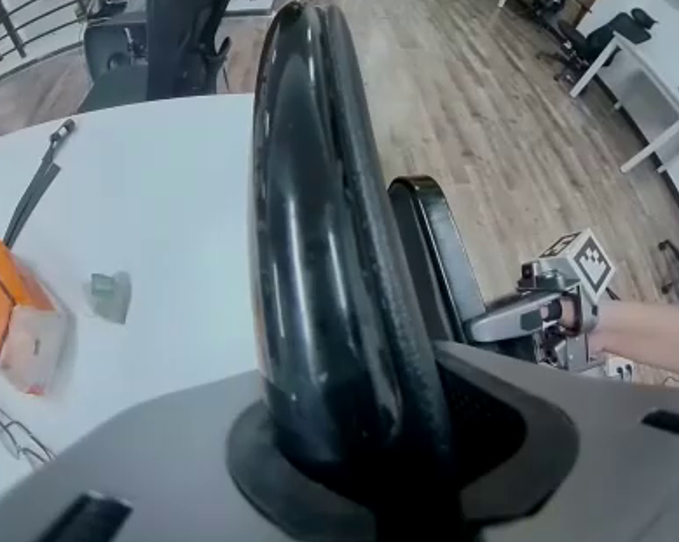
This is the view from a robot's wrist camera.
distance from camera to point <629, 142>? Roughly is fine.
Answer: 143 centimetres
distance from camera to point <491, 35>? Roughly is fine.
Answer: 169 centimetres
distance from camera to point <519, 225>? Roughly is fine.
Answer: 113 centimetres
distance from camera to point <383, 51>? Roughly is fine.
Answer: 144 centimetres
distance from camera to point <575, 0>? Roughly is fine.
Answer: 132 centimetres
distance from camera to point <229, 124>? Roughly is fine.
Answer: 29 centimetres
